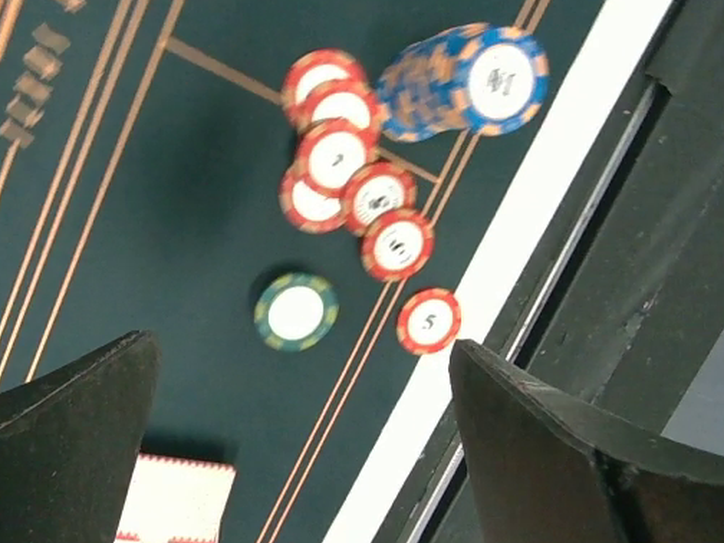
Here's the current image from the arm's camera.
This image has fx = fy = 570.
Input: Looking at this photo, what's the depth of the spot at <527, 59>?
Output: 22.5 centimeters, roughly.
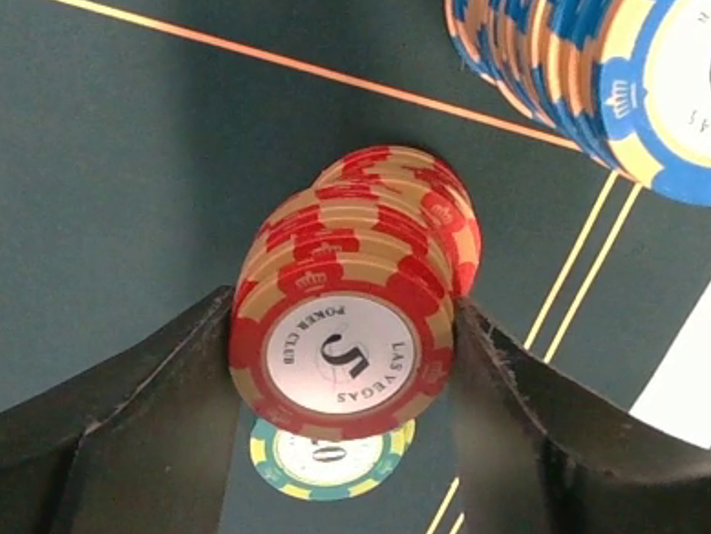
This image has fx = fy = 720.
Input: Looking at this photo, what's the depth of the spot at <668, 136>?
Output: 9.1 centimeters, roughly.
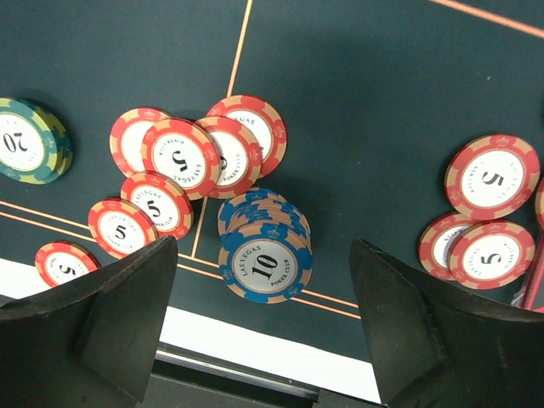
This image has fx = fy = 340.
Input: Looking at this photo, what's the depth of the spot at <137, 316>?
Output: 10.3 centimeters, roughly.
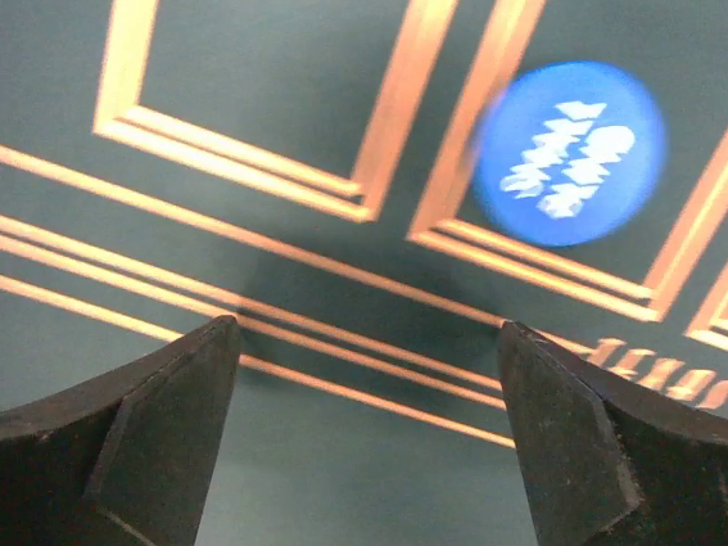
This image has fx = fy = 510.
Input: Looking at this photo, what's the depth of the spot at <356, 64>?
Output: 13.1 centimeters, roughly.
